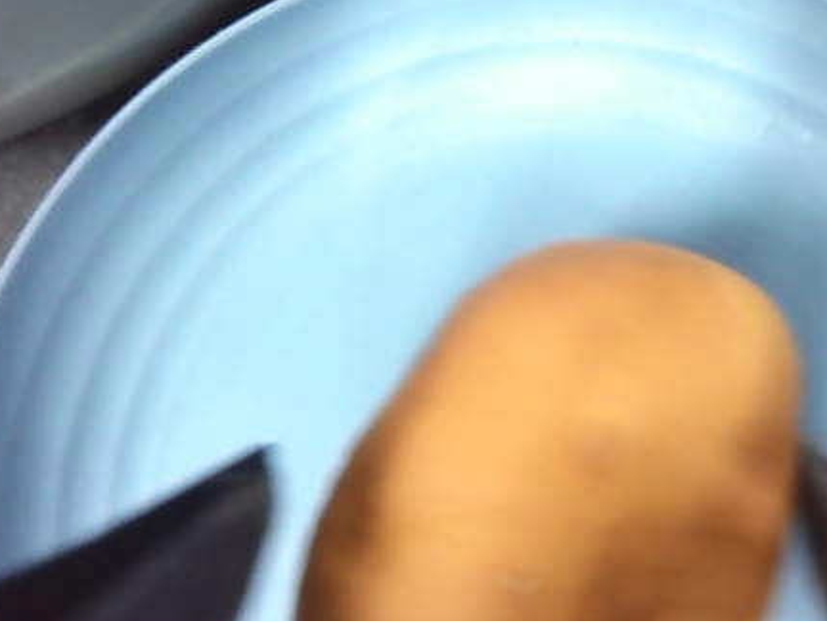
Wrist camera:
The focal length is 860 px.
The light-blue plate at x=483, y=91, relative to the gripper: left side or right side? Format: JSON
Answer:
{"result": "left"}
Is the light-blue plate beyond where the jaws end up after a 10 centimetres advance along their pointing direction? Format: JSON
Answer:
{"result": false}
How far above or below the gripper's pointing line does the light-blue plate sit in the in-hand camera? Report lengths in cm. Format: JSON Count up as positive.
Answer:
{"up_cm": 5.0}
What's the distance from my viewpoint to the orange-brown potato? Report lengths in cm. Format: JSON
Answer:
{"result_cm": 10.2}
